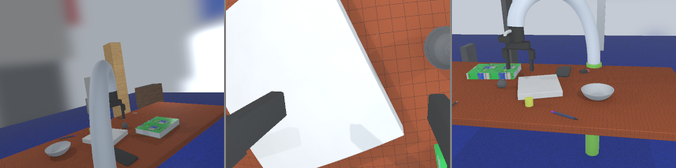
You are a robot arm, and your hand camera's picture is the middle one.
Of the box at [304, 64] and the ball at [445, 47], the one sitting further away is the box.
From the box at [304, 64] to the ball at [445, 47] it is 14 centimetres.
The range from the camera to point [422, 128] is 23 centimetres.
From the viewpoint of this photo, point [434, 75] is 21 centimetres away.
